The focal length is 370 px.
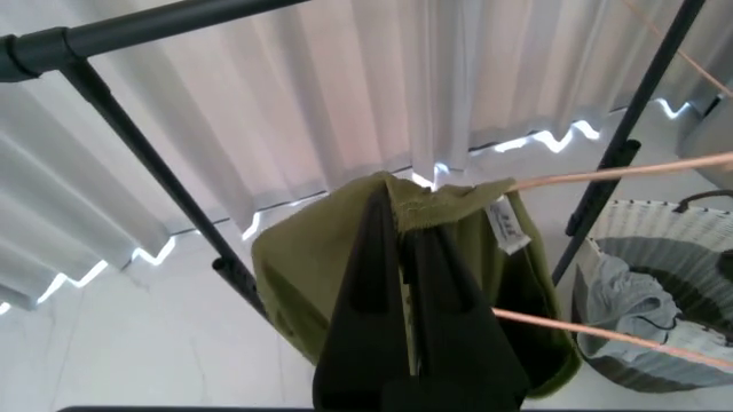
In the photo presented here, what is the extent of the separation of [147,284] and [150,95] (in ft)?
2.710

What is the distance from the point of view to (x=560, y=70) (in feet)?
4.695

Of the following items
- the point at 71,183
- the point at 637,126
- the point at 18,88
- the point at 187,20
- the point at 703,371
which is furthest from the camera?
the point at 637,126

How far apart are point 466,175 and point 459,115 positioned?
0.323 meters

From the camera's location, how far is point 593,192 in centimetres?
75.7

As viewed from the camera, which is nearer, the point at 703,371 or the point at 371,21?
the point at 703,371

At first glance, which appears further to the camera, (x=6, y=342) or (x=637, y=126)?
(x=637, y=126)

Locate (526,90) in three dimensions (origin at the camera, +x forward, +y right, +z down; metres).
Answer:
(1.481, 0.641, -0.466)

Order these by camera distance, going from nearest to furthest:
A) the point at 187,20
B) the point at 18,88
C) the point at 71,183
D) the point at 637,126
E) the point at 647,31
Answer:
1. the point at 187,20
2. the point at 18,88
3. the point at 71,183
4. the point at 647,31
5. the point at 637,126

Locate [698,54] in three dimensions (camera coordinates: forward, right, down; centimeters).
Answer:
(150.4, 135.0, -62.4)

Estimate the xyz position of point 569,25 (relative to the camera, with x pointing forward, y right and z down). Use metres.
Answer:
(1.286, 0.710, -0.635)

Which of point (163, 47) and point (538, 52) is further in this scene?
point (538, 52)

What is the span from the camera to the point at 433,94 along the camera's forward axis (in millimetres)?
1337

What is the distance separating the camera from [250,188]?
156.0cm

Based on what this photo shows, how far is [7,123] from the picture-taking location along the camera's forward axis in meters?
1.024

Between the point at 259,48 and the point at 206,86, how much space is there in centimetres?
21.5

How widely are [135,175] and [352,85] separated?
0.856m

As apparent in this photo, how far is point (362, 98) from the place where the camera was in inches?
52.78

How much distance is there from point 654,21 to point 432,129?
35.04 inches

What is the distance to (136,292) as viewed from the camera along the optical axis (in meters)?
1.500

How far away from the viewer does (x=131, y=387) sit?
126.7 cm

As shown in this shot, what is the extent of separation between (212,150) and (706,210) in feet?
4.733

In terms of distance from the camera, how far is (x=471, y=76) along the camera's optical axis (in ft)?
4.194
